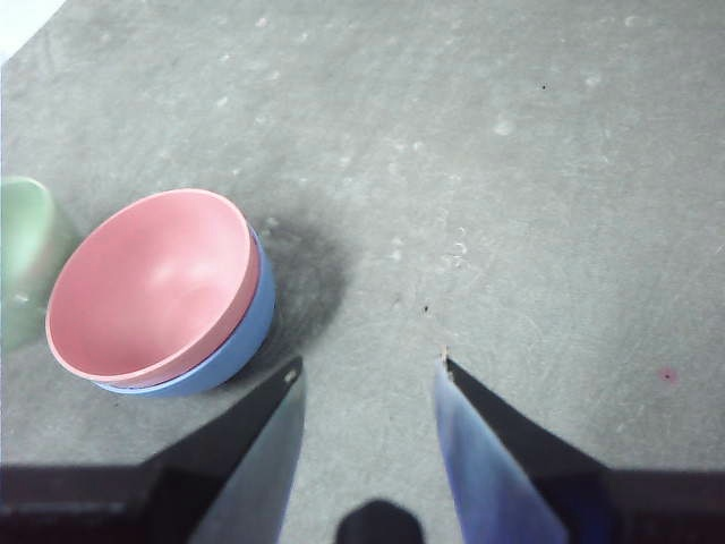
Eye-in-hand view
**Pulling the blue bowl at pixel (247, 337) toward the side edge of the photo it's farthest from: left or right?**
right

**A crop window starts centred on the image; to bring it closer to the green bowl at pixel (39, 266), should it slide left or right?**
left

